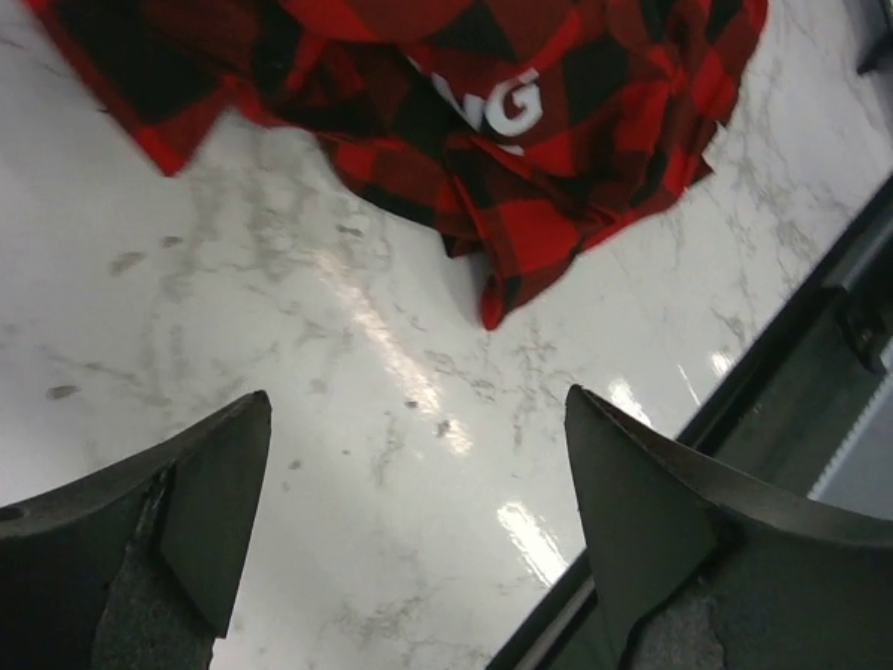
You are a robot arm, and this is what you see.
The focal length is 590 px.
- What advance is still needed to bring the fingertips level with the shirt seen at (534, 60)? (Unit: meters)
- 0.155 meters.
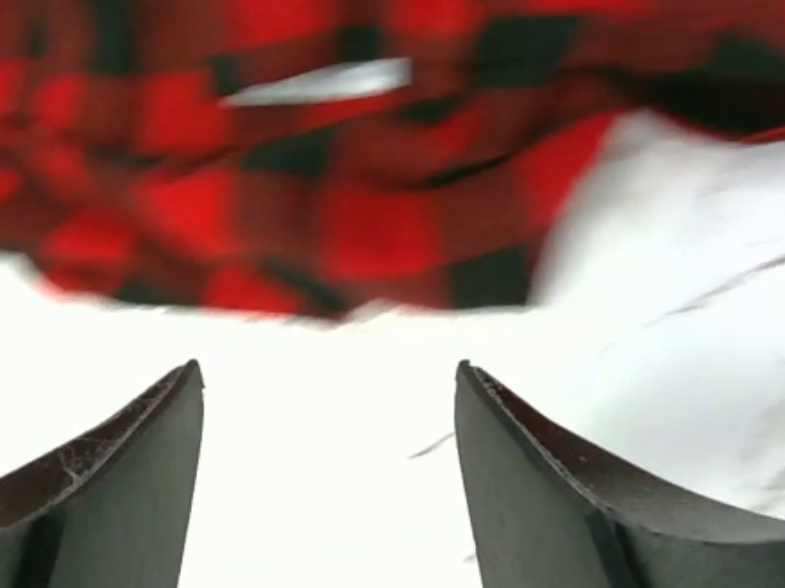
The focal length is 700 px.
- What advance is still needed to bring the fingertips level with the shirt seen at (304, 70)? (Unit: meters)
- 0.171 meters.
